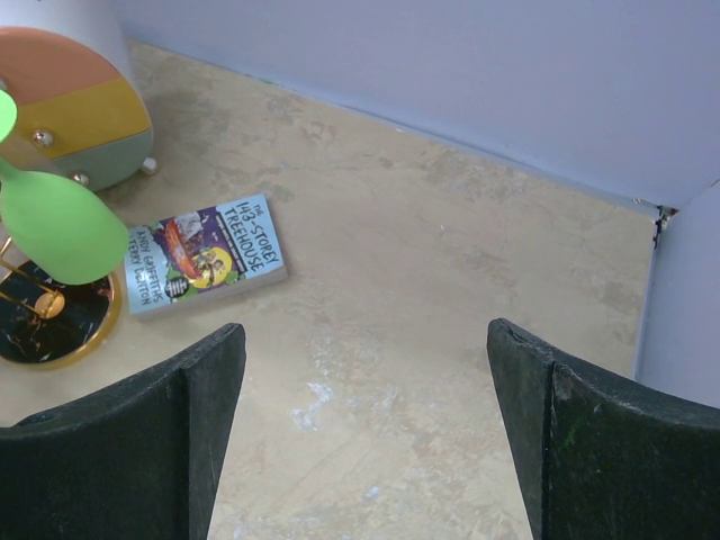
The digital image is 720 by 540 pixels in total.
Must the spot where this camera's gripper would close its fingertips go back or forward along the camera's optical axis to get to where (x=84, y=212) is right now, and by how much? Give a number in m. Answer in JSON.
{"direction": "forward", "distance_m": 0.238}

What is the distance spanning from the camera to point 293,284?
58.8cm

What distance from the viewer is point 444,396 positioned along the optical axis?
532mm

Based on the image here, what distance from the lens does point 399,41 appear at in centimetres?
60.2

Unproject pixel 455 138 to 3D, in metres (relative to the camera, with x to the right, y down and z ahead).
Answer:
(0.139, -0.217, 0.698)

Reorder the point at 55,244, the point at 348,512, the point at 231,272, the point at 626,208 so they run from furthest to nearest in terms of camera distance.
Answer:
the point at 626,208
the point at 231,272
the point at 348,512
the point at 55,244

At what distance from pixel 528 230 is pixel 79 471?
0.636 metres

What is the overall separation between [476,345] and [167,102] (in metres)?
0.616

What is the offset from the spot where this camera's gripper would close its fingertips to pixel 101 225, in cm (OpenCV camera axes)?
(-24.5, -6.3, 25.6)

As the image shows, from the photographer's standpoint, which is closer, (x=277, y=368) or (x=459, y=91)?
(x=277, y=368)

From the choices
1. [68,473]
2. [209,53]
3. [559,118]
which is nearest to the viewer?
[68,473]

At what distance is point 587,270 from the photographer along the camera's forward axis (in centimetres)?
60.7

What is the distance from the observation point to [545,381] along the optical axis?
0.329ft

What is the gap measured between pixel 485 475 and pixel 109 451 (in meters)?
0.500

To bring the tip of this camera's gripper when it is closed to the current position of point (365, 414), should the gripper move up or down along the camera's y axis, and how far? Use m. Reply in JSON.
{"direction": "down", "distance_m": 0.148}

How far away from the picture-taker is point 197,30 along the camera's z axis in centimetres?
72.1

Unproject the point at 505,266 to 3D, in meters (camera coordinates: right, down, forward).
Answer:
(0.190, -0.013, 0.606)

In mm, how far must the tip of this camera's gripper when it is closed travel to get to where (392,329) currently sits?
421

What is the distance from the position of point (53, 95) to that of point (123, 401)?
54.4 cm

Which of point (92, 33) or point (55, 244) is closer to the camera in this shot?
point (55, 244)

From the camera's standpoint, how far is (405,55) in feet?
2.033

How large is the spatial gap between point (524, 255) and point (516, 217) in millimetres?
62

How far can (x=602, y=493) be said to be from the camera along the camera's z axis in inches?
3.01

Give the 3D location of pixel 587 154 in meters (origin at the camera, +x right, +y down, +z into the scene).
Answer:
(0.324, -0.178, 0.645)

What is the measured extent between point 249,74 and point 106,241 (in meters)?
0.454

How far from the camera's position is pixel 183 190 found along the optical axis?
0.645m

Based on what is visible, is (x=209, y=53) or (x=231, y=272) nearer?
(x=231, y=272)
